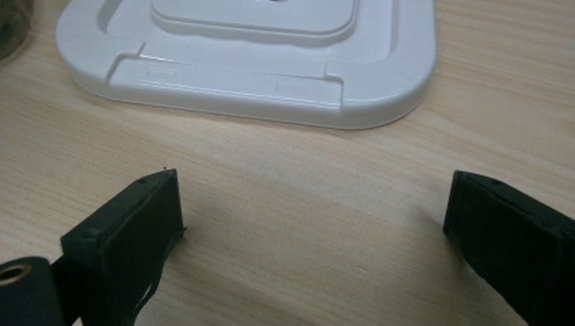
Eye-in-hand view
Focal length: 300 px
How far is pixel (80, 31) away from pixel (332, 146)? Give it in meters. 0.12 meters.
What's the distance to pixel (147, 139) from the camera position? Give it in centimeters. 12 centimeters.
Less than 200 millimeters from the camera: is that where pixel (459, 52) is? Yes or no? Yes.
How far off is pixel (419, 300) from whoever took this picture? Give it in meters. 0.09 meters.
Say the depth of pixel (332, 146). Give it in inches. 5 inches.
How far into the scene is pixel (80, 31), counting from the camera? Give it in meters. 0.13 meters.
